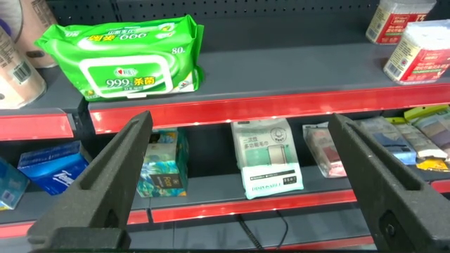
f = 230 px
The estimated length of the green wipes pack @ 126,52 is 0.19 meters.
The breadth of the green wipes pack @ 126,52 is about 0.11 meters.
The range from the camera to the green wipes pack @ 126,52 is 0.30 meters.
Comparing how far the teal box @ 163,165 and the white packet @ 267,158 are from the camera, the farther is the white packet.
